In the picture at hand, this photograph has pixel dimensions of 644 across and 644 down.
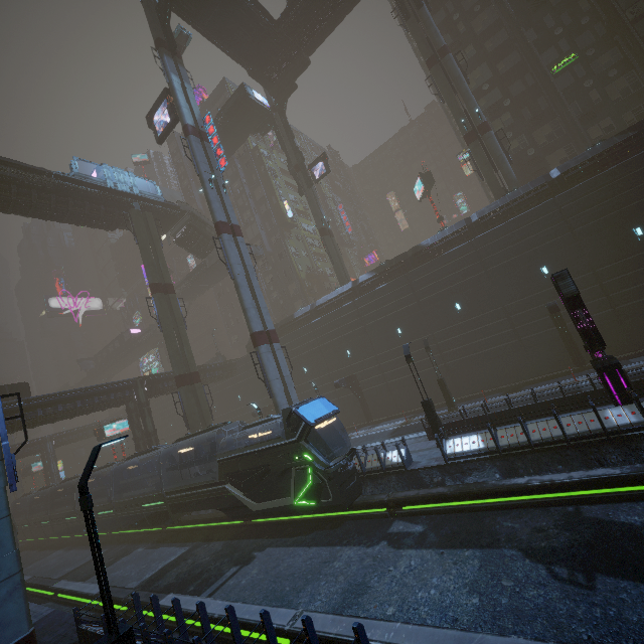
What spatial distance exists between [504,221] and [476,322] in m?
8.26

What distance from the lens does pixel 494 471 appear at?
13.1 meters

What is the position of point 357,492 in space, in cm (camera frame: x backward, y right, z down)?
(-1535, 170, 813)

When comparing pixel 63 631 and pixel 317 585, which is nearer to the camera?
pixel 317 585

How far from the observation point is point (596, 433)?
1163 cm

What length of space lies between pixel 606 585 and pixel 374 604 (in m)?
5.67

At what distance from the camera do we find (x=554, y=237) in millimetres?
23688

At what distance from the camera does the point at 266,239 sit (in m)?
53.4

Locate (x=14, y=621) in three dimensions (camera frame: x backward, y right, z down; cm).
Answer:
(-985, -941, 916)

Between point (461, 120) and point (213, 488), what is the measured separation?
36.7 metres

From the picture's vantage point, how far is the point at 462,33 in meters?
35.0

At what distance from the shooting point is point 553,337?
78.3 ft

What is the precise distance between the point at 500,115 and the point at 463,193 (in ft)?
161

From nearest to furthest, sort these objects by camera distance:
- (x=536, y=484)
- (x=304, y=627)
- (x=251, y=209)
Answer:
(x=304, y=627) → (x=536, y=484) → (x=251, y=209)

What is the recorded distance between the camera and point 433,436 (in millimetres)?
18641

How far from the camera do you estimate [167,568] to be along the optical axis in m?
17.3

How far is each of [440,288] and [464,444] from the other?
16.6 meters

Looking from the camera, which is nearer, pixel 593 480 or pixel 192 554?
pixel 593 480

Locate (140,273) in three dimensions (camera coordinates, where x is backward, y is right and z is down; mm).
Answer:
(-78000, -43997, -11822)

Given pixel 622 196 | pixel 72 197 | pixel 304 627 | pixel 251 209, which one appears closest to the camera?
pixel 304 627

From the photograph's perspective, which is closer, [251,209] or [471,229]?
[471,229]

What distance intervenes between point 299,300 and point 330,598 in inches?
1695

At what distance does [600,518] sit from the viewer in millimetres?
9250
